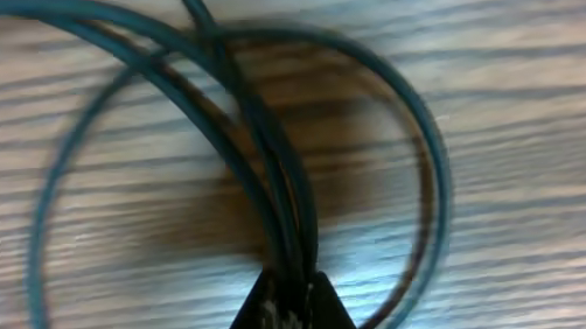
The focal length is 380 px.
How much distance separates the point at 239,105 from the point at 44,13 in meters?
0.046

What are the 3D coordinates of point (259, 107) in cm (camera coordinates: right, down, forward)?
(-0.8, -1.3, 8.7)

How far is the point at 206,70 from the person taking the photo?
0.280 ft

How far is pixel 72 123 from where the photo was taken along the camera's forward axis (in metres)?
0.089

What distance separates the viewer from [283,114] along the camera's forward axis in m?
0.089

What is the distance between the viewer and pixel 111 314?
4.08 inches

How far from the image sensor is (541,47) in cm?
8.4

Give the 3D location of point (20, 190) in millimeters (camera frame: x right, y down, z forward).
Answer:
(-67, 6, 94)

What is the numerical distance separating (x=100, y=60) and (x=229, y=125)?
3.2 centimetres

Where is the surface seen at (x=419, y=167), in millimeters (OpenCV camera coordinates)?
(31, 1, 92)

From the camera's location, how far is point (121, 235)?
0.097 m

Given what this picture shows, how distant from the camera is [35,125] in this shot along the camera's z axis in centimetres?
9.0

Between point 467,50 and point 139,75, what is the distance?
75mm

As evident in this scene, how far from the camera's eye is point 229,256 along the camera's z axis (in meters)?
0.099

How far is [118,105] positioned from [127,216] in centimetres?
2.8

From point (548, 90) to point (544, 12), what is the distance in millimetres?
18

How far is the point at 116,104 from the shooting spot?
0.088 metres

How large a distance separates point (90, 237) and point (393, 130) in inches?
3.17
